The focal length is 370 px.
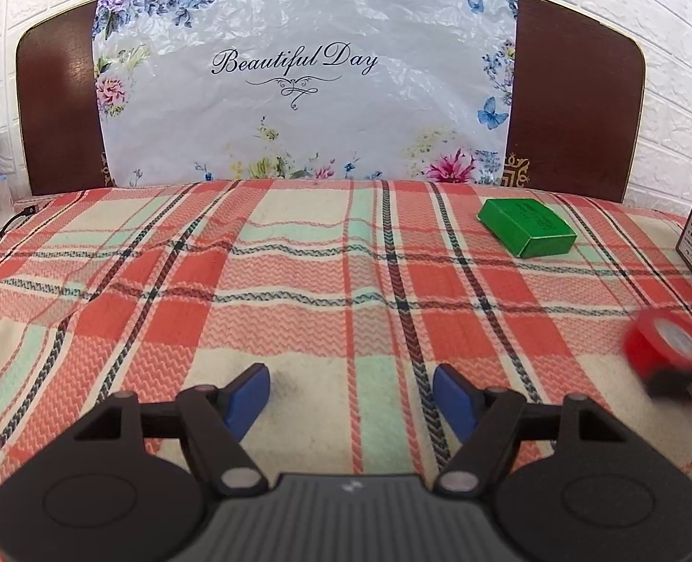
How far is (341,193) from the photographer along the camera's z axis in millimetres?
318

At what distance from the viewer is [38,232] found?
25.8cm

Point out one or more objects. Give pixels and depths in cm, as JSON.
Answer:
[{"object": "floral sheet", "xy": [305, 77], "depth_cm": 32.0}]

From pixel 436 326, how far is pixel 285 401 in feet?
0.271

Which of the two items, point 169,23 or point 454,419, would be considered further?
point 169,23

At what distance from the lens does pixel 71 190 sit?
370 mm

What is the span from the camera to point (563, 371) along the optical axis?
0.152 metres

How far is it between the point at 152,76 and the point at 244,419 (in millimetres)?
370

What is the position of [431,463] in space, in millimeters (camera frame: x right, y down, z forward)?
(30, 64, 116)

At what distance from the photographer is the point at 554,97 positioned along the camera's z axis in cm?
32.5

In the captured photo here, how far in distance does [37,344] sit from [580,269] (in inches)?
14.10

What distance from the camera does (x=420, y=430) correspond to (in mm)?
128

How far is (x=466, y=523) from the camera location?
4.8cm

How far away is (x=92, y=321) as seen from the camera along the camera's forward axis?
169 millimetres

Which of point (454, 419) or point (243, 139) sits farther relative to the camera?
point (243, 139)

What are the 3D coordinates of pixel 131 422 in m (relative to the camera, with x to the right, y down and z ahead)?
(-0.051, 0.033, 0.072)

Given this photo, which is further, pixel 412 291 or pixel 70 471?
pixel 412 291

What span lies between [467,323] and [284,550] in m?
0.155
